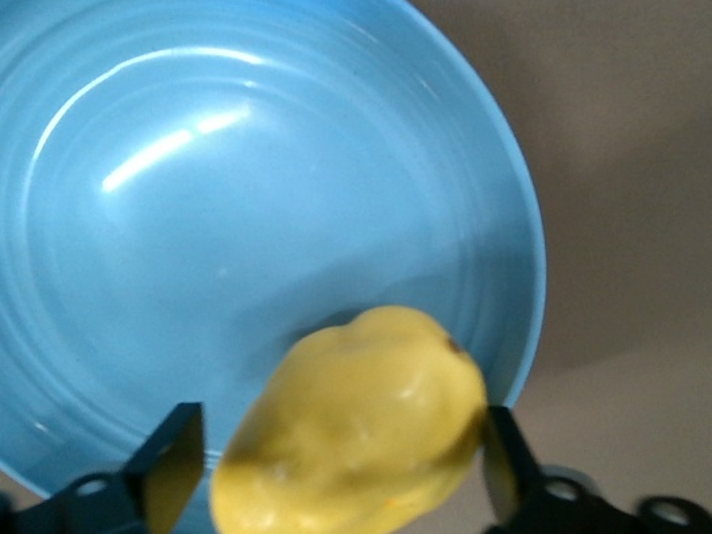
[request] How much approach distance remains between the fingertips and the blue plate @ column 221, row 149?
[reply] 6mm
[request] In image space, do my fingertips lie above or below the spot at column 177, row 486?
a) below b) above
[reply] b)
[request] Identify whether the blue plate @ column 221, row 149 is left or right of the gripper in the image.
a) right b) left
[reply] b)
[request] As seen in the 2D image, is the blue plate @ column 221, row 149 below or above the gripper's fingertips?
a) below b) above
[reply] b)
